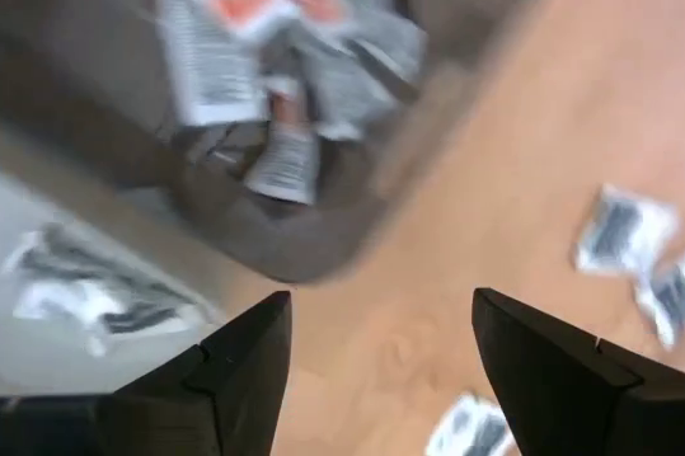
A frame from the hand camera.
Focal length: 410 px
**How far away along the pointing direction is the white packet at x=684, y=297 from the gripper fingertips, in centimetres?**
13.3 centimetres or so.

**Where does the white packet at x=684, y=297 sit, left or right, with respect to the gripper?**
Right.

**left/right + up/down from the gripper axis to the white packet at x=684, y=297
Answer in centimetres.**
Move 20.8 centimetres right and 7.3 centimetres down.

